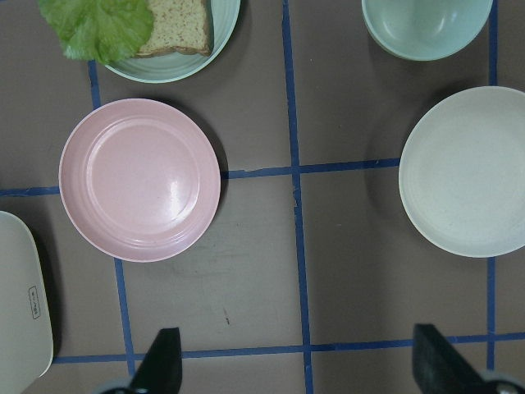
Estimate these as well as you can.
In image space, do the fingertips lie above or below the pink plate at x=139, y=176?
The fingertips appear below the pink plate at x=139, y=176 in the picture.
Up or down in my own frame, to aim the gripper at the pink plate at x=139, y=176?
Move the gripper up.
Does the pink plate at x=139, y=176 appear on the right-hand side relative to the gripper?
Nope.
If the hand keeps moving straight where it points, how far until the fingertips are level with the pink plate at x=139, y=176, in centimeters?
It's 33.1 centimeters.
